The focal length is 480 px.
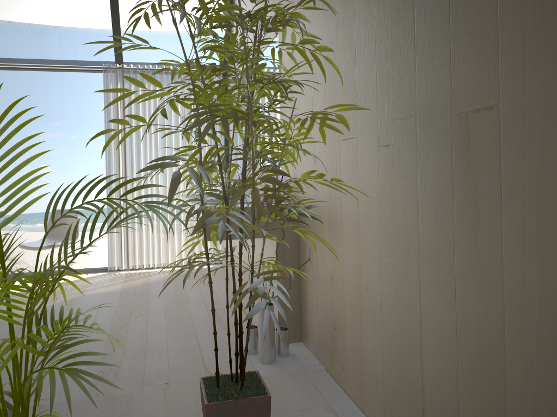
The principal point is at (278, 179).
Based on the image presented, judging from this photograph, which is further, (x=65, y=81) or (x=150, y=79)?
(x=65, y=81)

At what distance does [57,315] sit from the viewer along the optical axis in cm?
336

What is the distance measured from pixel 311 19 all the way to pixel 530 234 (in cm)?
169

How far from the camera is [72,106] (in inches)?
565

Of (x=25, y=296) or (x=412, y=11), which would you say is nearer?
(x=25, y=296)

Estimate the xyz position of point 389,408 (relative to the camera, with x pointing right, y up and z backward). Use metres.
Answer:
(0.39, -0.80, -1.68)

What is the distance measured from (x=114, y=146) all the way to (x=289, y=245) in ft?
9.37

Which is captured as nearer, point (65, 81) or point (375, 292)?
point (375, 292)

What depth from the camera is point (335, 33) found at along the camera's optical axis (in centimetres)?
209

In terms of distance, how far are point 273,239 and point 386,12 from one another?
87 centimetres

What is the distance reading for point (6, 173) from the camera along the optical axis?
13.6 meters

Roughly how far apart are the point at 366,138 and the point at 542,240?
89 centimetres

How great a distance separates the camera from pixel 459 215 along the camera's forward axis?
126 cm

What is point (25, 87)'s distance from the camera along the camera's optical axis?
13.9 m

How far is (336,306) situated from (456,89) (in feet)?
4.03

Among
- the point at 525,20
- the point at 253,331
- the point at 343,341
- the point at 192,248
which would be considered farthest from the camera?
the point at 253,331

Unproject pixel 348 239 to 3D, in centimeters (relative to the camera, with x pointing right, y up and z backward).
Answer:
(29, -25, -200)

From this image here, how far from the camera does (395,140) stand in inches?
62.5

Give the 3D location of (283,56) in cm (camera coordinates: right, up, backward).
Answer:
(3, 75, -293)

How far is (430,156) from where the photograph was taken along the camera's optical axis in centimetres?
139

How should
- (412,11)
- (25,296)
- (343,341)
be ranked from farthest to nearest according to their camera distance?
(343,341), (412,11), (25,296)

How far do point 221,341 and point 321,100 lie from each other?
149cm

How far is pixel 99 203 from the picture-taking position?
1459 cm
